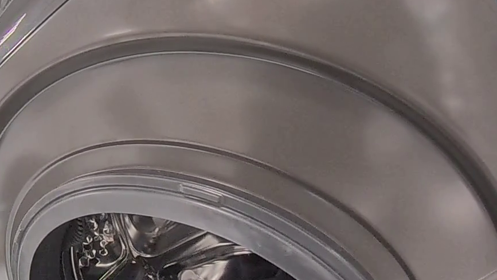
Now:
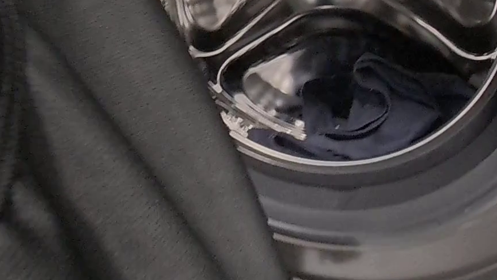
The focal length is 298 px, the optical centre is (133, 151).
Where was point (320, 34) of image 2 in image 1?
[242, 251]
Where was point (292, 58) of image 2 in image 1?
[220, 264]
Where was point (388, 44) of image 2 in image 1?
hidden
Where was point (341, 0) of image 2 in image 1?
hidden
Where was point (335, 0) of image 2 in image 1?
hidden
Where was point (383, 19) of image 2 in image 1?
hidden
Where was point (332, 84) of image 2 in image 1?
out of view
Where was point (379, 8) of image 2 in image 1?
hidden
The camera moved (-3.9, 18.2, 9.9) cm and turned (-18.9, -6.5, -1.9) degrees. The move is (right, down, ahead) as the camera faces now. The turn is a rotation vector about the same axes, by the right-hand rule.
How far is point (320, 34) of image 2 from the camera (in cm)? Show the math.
In image 1: (242, 251)
Lens distortion: too large to triangulate
Estimated depth ≈ 36.3 cm
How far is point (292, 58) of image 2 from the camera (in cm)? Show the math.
In image 1: (220, 264)
Lens distortion: too large to triangulate
Estimated depth ≈ 41.8 cm
